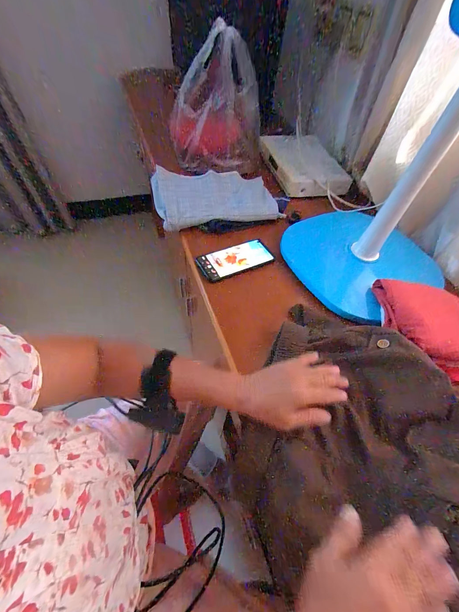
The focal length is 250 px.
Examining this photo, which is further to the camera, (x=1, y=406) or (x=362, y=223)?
(x=362, y=223)

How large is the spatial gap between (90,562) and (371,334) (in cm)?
44.3

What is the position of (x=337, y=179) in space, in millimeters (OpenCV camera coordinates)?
(290, -326, 720)

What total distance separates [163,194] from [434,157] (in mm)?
508

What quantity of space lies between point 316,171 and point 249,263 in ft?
1.188

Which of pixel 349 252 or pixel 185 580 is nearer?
pixel 185 580

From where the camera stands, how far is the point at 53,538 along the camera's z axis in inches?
7.33

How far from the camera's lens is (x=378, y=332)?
1.294 ft

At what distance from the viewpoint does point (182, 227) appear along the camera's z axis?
0.588 metres

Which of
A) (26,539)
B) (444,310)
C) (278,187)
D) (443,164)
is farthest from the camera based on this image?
(278,187)

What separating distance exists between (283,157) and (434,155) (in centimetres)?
38.7

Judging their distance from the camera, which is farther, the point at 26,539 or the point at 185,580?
the point at 185,580

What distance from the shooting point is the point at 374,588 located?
0.595 ft

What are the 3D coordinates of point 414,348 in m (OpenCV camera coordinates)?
(0.262, 0.062, 0.352)

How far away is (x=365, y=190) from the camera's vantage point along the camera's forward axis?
0.668 m

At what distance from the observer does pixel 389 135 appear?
0.556 meters

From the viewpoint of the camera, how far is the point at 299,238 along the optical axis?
609 millimetres

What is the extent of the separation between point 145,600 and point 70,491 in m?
0.227

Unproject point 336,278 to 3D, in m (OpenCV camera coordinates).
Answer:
(0.256, -0.060, 0.613)

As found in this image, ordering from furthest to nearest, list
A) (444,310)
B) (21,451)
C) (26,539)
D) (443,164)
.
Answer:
(443,164), (444,310), (21,451), (26,539)

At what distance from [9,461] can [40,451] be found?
30 mm

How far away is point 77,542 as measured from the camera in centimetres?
20.7

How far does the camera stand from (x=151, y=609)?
11.13 inches
